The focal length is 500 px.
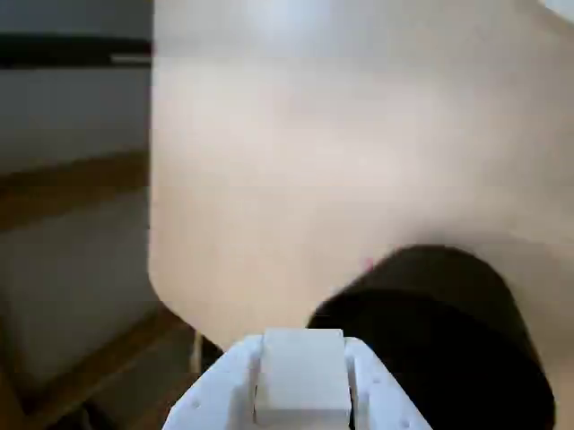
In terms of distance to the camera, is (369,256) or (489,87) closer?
(489,87)

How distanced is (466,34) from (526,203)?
0.10 m

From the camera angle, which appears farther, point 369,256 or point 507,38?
point 369,256

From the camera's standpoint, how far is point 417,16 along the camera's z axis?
0.871ft

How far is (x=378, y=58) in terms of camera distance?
293 millimetres

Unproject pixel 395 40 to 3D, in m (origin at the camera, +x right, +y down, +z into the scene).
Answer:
(0.044, -0.104, 0.281)

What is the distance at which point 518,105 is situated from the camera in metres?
0.24

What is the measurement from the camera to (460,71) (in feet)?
0.86

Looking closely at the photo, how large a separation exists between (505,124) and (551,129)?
0.03 meters

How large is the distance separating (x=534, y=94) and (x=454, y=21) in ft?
0.20

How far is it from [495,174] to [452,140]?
33mm

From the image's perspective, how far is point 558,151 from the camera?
0.782 feet

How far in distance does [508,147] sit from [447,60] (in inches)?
2.38

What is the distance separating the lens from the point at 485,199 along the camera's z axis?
0.901 feet

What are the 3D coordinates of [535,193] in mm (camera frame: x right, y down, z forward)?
(119, -11, 253)

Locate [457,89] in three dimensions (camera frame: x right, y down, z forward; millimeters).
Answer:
(77, -71, 266)

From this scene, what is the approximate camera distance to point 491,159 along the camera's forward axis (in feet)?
0.87

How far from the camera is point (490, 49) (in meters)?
0.24

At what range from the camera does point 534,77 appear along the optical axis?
23.3cm
